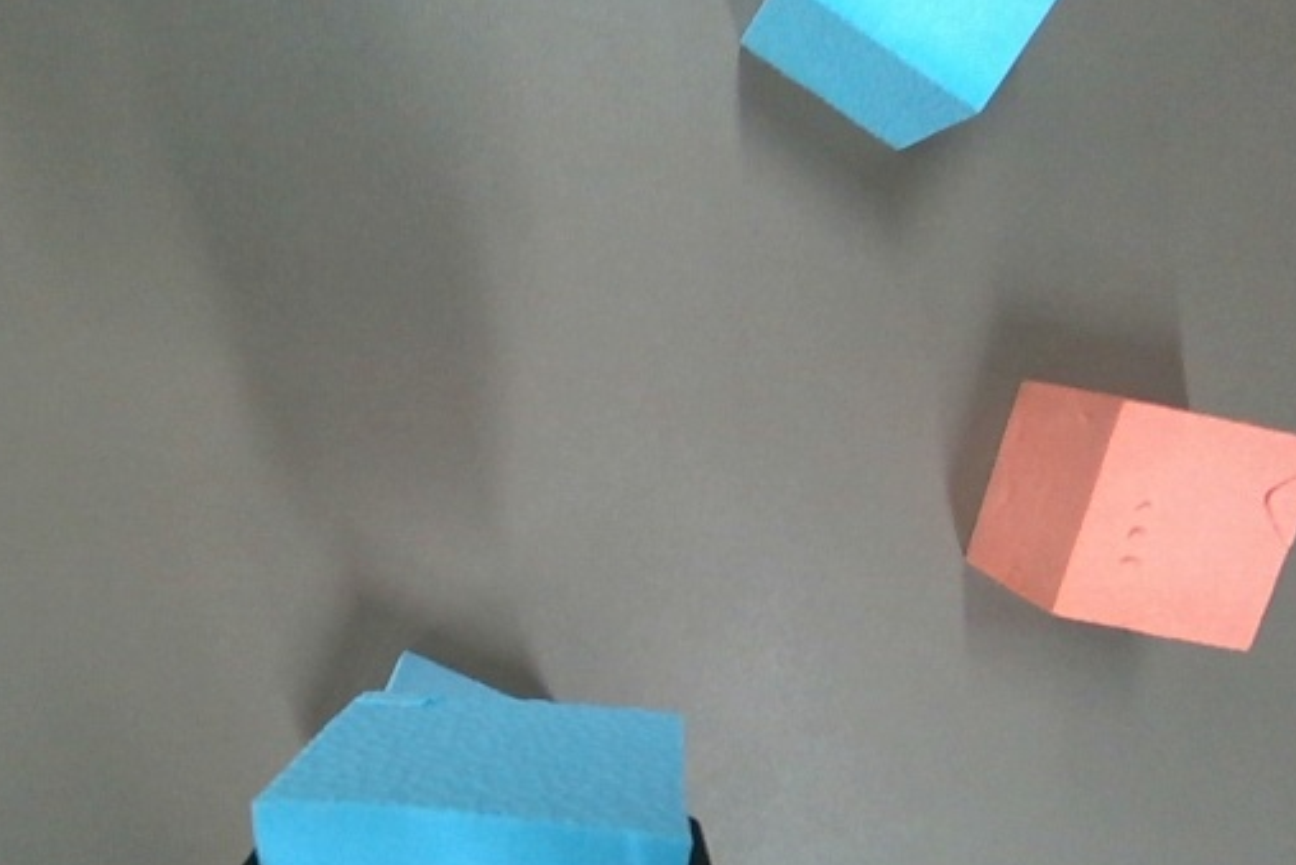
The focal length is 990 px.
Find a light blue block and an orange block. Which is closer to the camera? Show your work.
Light blue block: at (899, 14), depth ≈ 24.0 cm
Orange block: at (1131, 514), depth ≈ 27.0 cm
Depths: 24.0 < 27.0
Answer: light blue block
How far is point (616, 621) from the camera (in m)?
0.34
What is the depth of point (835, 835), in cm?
35.6
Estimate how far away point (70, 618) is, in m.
0.33
